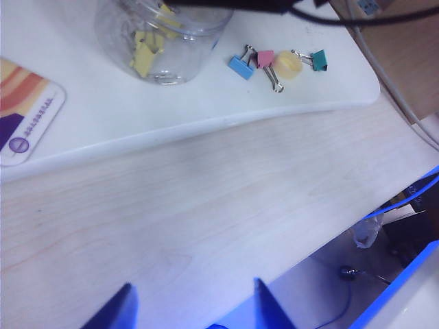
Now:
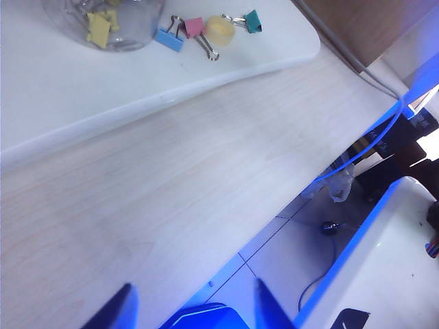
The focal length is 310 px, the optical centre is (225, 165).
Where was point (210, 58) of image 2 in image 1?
[274, 90]
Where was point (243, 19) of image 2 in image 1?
[310, 57]
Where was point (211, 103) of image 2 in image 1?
[265, 131]
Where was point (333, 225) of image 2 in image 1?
[352, 271]
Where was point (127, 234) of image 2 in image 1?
[170, 243]
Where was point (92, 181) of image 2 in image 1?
[147, 187]
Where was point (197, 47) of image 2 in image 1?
[265, 78]
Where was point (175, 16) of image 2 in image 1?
[249, 46]
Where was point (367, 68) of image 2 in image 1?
[420, 121]
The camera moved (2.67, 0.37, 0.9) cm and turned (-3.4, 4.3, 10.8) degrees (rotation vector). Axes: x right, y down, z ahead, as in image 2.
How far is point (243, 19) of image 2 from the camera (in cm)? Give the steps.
Same point in image 1: (310, 57)
Lens distortion: small
Without the rotation = (310, 57) rotated by (3.4, -4.3, -10.8) degrees = (264, 26)
Shift in x = 264 - 243 = 21 px
Pixels from centre = 264 - 225 = 39 px
Depth = (focal length · move right - pixels from centre · move ahead) / shift = (310 · 2.67 - 39 · 0.9) / 21 = (827.7 - 35.1) / 21 = 792.6 / 21 = 37.7 cm
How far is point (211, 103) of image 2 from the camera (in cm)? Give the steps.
Same point in image 1: (265, 131)
Lens distortion: small
Without the rotation = (265, 131) rotated by (3.4, -4.3, -10.8) degrees = (233, 108)
Shift in x = 233 - 211 = 22 px
Pixels from centre = 233 - 225 = 8 px
Depth = (focal length · move right - pixels from centre · move ahead) / shift = (310 · 2.67 - 8 · 0.9) / 22 = (827.7 - 7.2) / 22 = 820.5 / 22 = 37.3 cm
